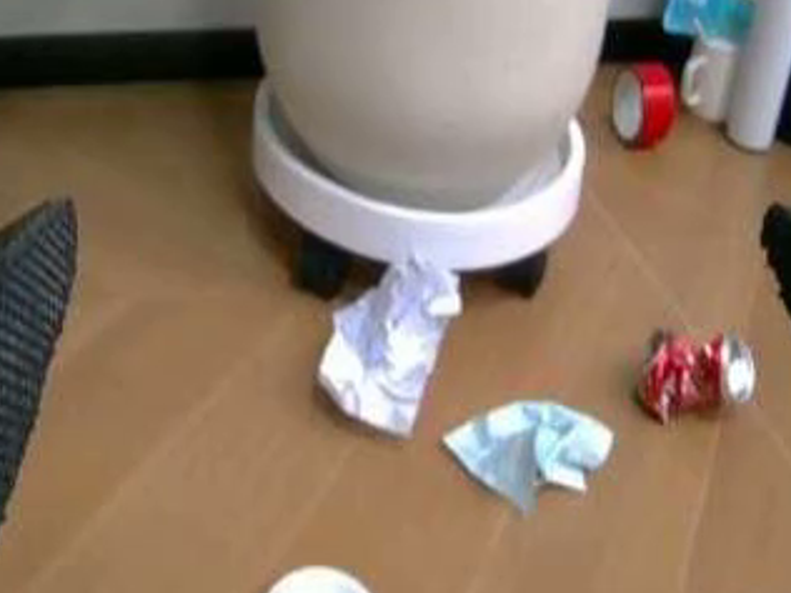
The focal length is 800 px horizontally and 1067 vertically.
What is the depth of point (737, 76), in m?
1.197
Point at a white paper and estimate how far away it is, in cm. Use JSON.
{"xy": [379, 361], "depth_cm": 75.6}
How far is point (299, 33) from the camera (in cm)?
81.0
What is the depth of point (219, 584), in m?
0.622
